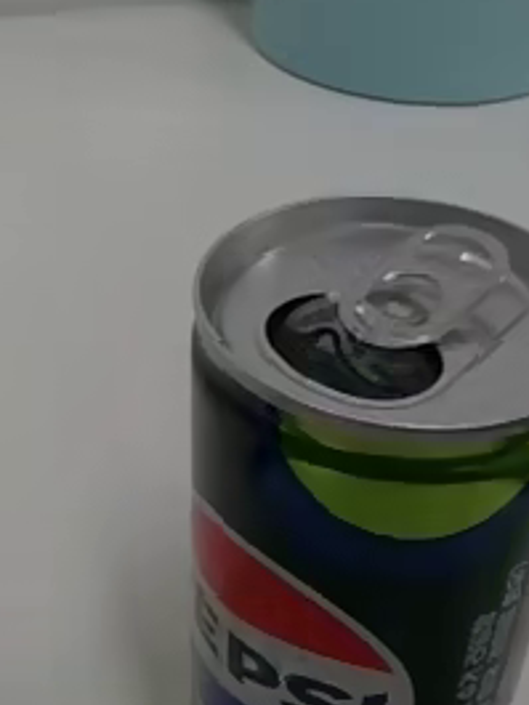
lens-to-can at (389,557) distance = 0.121 metres
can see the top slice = no
